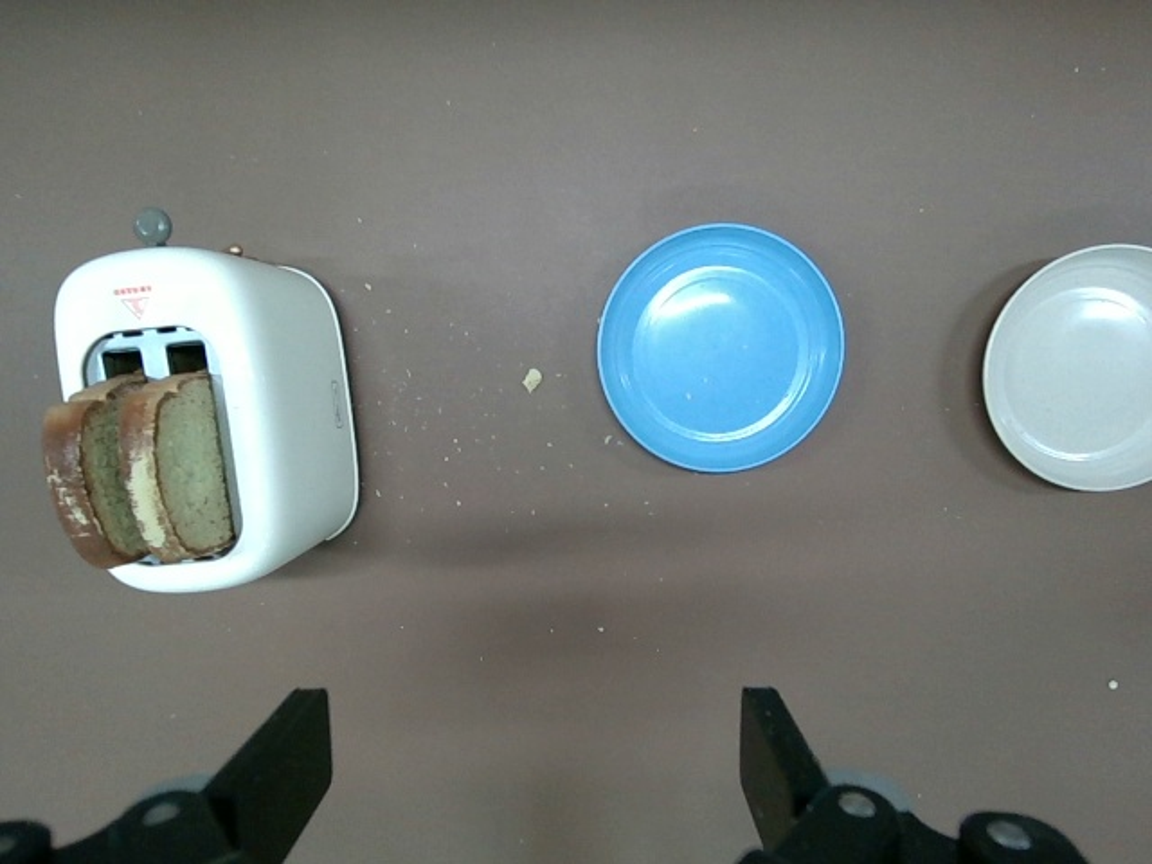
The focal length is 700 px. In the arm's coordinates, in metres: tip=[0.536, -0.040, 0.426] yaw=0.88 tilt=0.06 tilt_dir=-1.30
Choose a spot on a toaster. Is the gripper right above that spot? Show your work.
Toaster: pixel (162, 310)
Going straight down, the gripper lands at: (588, 440)
Error right in the image ≈ -0.257 m
Error up in the image ≈ 0.109 m
Image right, in the arm's axes = (cos(yaw), sin(yaw)) = (cos(0.88), sin(0.88)) = (0.637, 0.771)
Image up, in the arm's axes = (-sin(yaw), cos(yaw)) = (-0.771, 0.637)
Move = error right * image right + error up * image up = -0.257 * (0.637, 0.771) + 0.109 * (-0.771, 0.637) = (-0.248, -0.129) m
New position = tip + move = (0.536, -0.040) + (-0.248, -0.129) = (0.288, -0.169) m
Length of the move = sqrt((-0.248)^2 + (-0.129)^2) = 0.280 m
Lined up (within 0.02 m)? 0.280 >= 0.02, so no
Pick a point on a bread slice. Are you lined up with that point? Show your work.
Bread slice: pixel (170, 432)
Going straight down, the gripper lands at: (588, 440)
Error right in the image ≈ -0.226 m
Error up in the image ≈ 0.039 m
Image right, in the arm's axes = (cos(yaw), sin(yaw)) = (cos(0.88), sin(0.88)) = (0.637, 0.771)
Image up, in the arm's axes = (-sin(yaw), cos(yaw)) = (-0.771, 0.637)
Move = error right * image right + error up * image up = -0.226 * (0.637, 0.771) + 0.039 * (-0.771, 0.637) = (-0.174, -0.149) m
New position = tip + move = (0.536, -0.040) + (-0.174, -0.149) = (0.362, -0.189) m
Length of the move = sqrt((-0.174)^2 + (-0.149)^2) = 0.229 m
Lined up (within 0.02 m)? 0.229 >= 0.02, so no
